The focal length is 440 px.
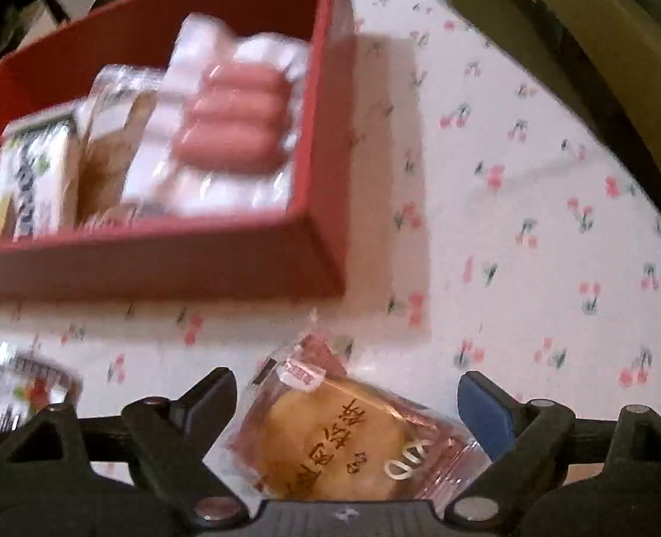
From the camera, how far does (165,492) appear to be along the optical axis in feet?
0.199

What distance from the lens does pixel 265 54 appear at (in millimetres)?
173

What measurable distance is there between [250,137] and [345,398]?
0.320ft

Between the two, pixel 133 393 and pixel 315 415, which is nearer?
pixel 315 415

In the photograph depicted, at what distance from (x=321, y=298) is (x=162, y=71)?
21.9 cm

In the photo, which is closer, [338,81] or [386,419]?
[386,419]

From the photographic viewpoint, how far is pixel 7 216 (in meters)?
0.190

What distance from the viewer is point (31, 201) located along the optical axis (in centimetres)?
18.9

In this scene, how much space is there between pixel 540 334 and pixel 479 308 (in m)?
0.027

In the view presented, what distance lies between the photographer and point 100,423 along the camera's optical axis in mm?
83

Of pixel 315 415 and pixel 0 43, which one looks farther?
pixel 0 43

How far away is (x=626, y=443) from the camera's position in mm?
65

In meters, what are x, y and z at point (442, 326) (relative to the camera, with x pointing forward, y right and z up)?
(0.171, 0.044, -0.023)

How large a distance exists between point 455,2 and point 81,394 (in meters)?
0.603

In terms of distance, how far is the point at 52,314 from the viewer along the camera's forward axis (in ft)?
0.710

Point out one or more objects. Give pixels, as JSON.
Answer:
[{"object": "clear-wrapped round pastry", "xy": [342, 438]}]

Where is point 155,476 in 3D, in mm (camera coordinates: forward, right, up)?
(65, -30, -35)

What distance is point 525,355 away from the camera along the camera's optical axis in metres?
0.159
